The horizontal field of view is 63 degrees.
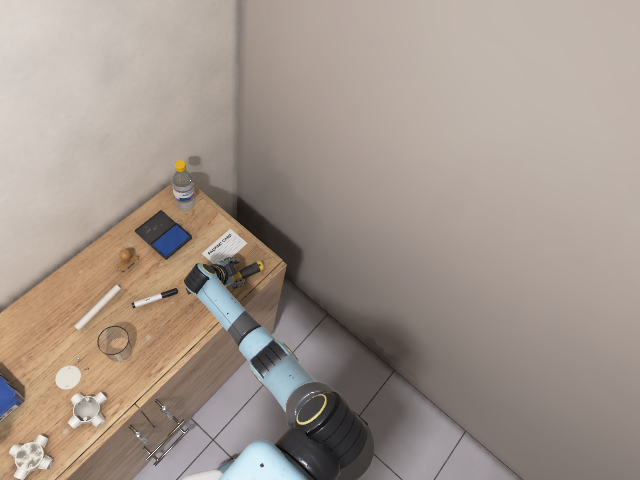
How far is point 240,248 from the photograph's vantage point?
1668 mm

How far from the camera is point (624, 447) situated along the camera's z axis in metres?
1.601

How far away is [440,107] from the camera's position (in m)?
1.210

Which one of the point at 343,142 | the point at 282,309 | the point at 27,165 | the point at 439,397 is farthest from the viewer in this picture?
the point at 282,309

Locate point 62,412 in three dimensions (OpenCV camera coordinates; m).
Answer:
(-0.677, 0.454, 1.369)

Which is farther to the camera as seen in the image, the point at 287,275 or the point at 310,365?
the point at 287,275

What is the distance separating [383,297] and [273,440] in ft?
2.528

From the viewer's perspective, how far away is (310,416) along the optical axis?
2.796ft

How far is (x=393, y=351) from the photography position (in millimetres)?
2264

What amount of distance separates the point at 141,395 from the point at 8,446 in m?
0.332

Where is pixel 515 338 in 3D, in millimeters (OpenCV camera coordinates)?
(604, 304, 1607)

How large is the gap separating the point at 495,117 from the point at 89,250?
1.217m

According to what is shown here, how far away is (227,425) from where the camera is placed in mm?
2166

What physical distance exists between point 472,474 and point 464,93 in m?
1.738

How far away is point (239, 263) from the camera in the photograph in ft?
5.400

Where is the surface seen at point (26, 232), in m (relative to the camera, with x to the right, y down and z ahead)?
(-0.763, -0.019, 1.353)

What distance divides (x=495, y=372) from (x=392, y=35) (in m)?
1.213

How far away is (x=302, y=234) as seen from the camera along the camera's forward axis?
2110mm

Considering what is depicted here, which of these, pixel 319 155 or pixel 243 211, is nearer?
pixel 319 155

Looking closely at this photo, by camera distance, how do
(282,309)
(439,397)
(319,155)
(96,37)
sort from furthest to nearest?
(282,309) > (439,397) > (319,155) > (96,37)

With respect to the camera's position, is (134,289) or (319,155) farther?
(319,155)

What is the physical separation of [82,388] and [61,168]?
58.8 cm

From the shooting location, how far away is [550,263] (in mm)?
1302
